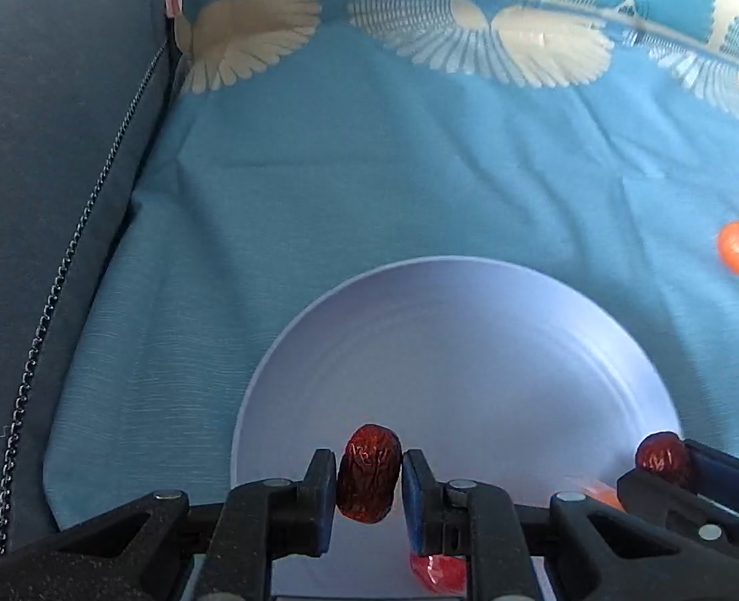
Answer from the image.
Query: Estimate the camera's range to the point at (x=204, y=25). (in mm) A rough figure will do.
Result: ~409 millimetres
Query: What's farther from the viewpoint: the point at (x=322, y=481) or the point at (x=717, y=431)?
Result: the point at (x=717, y=431)
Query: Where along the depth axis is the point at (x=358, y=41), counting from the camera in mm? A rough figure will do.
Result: ~415 millimetres
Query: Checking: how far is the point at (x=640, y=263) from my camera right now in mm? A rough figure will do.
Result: ~284 millimetres
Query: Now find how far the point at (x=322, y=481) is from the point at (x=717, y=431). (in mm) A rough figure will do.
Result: ~231 millimetres
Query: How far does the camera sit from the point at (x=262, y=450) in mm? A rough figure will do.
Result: ~191 millimetres
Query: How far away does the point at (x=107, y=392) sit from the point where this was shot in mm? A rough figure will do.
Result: ~217 millimetres
